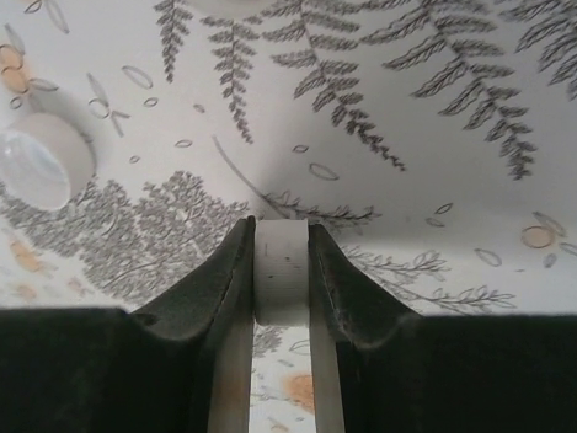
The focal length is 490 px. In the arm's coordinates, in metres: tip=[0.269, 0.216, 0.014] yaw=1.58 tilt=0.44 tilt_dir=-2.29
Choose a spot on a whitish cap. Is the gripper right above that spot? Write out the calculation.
Whitish cap: at (283, 274)
Spot straight below the gripper: (285, 224)
Error right in the picture ~ 0.008 m
Error up in the picture ~ 0.004 m
Picture right, in the arm's axes = (cos(yaw), sin(yaw)) = (cos(1.58), sin(1.58)) = (-0.009, 1.000)
Picture up, in the arm's axes = (-sin(yaw), cos(yaw)) = (-1.000, -0.009)
Move = error right * picture right + error up * picture up = 0.008 * (-0.009, 1.000) + 0.004 * (-1.000, -0.009) = (-0.004, 0.008) m
Goal = tip + move = (0.269, 0.216) + (-0.004, 0.008) = (0.265, 0.224) m
Distance to move = sqrt((-0.004)**2 + 0.008**2) = 0.009 m
Lined up (within 0.02 m)? 0.009 < 0.02, so yes
